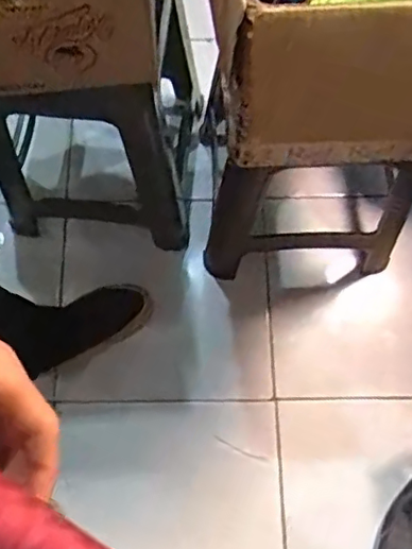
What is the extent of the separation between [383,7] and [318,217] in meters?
0.812

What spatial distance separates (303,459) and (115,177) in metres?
0.675

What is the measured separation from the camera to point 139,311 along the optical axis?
1.172 metres

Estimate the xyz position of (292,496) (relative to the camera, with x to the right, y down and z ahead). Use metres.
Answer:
(0.149, 0.386, 1.123)

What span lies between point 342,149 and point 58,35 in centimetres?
35.1

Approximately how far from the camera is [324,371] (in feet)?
3.926

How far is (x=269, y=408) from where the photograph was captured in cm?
117.5

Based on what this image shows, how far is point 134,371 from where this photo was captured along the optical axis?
3.916ft

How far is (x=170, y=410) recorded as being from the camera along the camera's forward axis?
1177mm

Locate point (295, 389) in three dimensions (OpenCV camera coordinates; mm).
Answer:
(165, 211, 1182)

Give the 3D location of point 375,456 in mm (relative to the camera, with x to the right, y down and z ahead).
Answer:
(294, 315, 1125)

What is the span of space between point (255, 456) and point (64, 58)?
764 millimetres

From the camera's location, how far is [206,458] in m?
1.159

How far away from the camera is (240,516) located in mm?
1134

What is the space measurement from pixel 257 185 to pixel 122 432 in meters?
0.527

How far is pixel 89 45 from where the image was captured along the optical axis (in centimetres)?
71.1

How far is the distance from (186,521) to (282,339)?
376 millimetres

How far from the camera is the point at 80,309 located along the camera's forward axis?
119.4 cm
